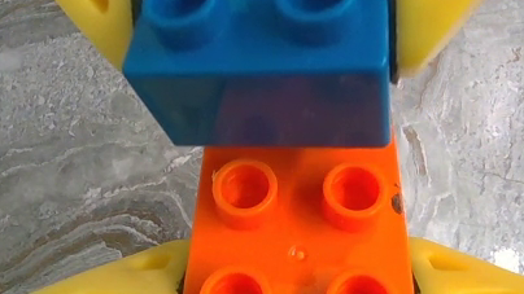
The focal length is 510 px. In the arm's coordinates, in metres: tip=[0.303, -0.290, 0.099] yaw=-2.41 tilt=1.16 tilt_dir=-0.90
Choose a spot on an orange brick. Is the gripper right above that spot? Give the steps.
Orange brick: pixel (296, 286)
Where the gripper would land: (296, 271)
Error right in the picture ≈ -0.003 m
Error up in the picture ≈ -0.011 m
Picture right, in the arm's axes = (cos(yaw), sin(yaw)) = (cos(-2.41), sin(-2.41)) = (-0.744, -0.668)
Picture up, in the arm's axes = (-sin(yaw), cos(yaw)) = (0.668, -0.744)
Move = error right × picture right + error up × picture up = -0.003 × (-0.744, -0.668) + (-0.011) × (0.668, -0.744) = (-0.005, 0.010) m
Goal = tip + move = (0.303, -0.290) + (-0.005, 0.010) = (0.298, -0.280) m
Distance to move = √((-0.005)² + 0.010²) = 0.011 m
Lined up (within 0.02 m)? 0.011 < 0.02, so yes
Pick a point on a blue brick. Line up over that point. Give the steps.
Blue brick: pixel (263, 26)
Where the gripper would land: (296, 271)
Error right in the picture ≈ -0.010 m
Error up in the picture ≈ 0.009 m
Picture right, in the arm's axes = (cos(yaw), sin(yaw)) = (cos(-2.41), sin(-2.41)) = (-0.744, -0.668)
Picture up, in the arm's axes = (-sin(yaw), cos(yaw)) = (0.668, -0.744)
Move = error right × picture right + error up × picture up = -0.010 × (-0.744, -0.668) + 0.009 × (0.668, -0.744) = (0.013, 0.000) m
Goal = tip + move = (0.303, -0.290) + (0.013, 0.000) = (0.316, -0.290) m
Distance to move = √(0.013² + 0.000²) = 0.013 m
Lined up before the move (within 0.02 m)? 0.013 < 0.02, so yes
